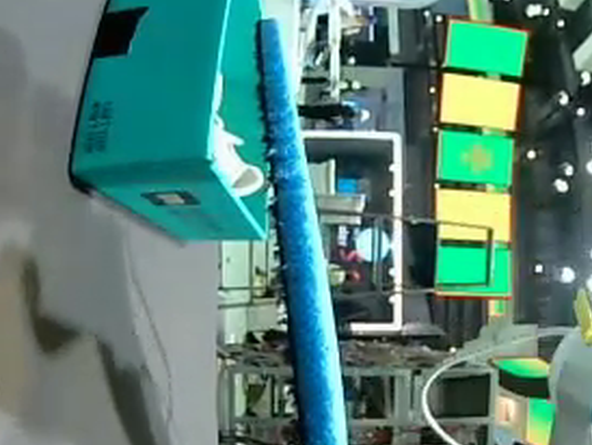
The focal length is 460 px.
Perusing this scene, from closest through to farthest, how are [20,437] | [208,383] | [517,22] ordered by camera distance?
[20,437] → [208,383] → [517,22]

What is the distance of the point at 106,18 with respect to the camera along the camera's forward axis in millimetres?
428

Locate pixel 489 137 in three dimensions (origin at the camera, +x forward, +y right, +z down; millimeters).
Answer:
(6736, 2981, -1456)

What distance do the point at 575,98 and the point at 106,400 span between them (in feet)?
21.40

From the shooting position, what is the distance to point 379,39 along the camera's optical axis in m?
6.78

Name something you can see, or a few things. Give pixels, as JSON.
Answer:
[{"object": "insole", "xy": [301, 297]}]

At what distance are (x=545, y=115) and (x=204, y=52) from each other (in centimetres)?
684.4

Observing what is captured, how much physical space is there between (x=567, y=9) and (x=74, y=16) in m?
7.00

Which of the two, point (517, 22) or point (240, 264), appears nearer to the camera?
point (240, 264)

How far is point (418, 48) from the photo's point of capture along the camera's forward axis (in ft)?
22.06

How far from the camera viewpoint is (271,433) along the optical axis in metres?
2.40

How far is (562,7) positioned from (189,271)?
6.74 m

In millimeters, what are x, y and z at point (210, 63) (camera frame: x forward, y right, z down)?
(402, -81, -148)

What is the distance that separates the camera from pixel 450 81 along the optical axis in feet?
21.73

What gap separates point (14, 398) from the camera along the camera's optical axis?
286 millimetres

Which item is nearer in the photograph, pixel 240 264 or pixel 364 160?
pixel 240 264

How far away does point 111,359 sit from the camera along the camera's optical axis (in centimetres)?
46.2

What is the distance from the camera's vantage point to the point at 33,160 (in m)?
0.34
